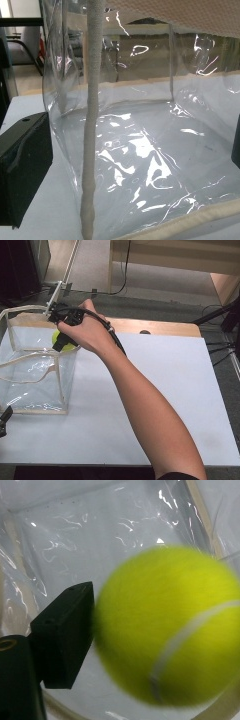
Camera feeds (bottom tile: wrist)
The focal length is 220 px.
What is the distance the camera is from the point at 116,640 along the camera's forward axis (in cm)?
8.8

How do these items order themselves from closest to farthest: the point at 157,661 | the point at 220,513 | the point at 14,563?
the point at 157,661
the point at 220,513
the point at 14,563

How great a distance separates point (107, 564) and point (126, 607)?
0.206 metres

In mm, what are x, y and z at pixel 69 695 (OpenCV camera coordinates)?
(-60, 116, 275)

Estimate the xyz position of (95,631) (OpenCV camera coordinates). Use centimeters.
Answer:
(-1.0, 1.4, 9.9)

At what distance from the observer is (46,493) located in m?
0.318

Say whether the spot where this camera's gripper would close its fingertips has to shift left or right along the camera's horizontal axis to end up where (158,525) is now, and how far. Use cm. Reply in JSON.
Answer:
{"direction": "right", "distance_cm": 2.5}

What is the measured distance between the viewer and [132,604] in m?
0.088

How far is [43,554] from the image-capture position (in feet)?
0.998

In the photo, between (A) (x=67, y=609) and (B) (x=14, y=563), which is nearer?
(A) (x=67, y=609)

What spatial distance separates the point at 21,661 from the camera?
0.065 metres

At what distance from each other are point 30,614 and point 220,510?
28.2cm

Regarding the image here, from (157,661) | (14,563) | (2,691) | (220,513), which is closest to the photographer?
(2,691)

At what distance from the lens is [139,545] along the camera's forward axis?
28.5cm

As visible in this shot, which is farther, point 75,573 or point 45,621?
point 75,573

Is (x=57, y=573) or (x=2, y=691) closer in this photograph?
(x=2, y=691)

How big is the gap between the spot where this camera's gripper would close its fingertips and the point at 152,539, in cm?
19.6

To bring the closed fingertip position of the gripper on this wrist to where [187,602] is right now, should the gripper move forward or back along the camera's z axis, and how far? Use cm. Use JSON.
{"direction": "back", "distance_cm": 2.9}

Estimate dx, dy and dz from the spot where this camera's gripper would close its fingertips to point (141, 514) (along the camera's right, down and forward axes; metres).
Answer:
(0.003, -0.123, 0.180)

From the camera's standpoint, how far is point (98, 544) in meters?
0.294

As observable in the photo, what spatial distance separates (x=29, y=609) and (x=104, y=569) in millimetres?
108

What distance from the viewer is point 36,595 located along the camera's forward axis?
29.6 centimetres

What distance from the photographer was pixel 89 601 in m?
0.100

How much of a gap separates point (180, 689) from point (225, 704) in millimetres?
30

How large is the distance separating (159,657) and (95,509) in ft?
0.875

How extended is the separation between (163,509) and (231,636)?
24.7cm

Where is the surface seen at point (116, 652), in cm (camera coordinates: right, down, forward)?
(-0.1, 2.1, 8.8)
